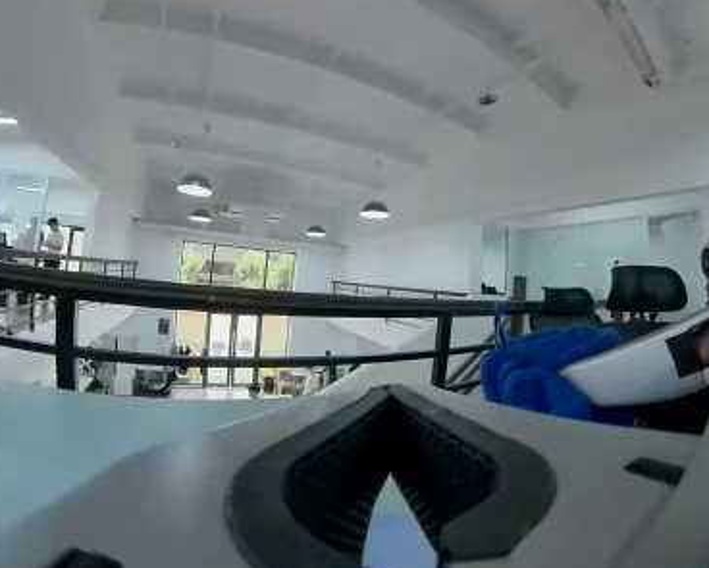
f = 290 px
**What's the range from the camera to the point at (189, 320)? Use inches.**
About 265.2 inches from the camera.

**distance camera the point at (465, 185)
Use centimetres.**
Approximately 514.3 centimetres.

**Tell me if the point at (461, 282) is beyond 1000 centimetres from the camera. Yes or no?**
no

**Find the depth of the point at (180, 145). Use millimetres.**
Depth: 4670 millimetres.

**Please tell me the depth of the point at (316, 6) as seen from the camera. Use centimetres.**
224.2 centimetres.

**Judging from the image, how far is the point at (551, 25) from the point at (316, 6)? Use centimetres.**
Approximately 256.7 centimetres.

